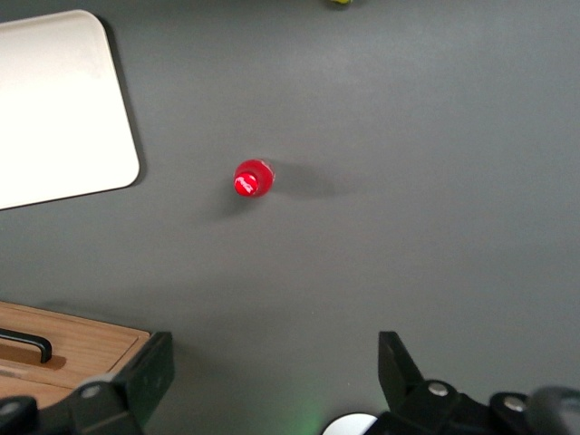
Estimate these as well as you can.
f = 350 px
How far into the scene is the cabinet at pixel <82, 340>, counting from the camera?
[A] 0.278 m
[B] 0.571 m
[C] 0.399 m
[D] 0.194 m

[B]

What is the depth value of point <538, 24>?
[A] 0.283 m
[B] 0.531 m

[B]

Is point <242, 403> less than 0.5 m from the camera?
[A] Yes
[B] No

[B]

What distance is there between point <504, 27> and the cabinet at pixel <82, 340>?
[A] 1.577 m
[B] 0.837 m
[C] 2.972 m

[B]

Depth reading at point <151, 153>?
[A] 0.143 m
[B] 0.286 m
[C] 0.573 m
[D] 1.146 m

[C]

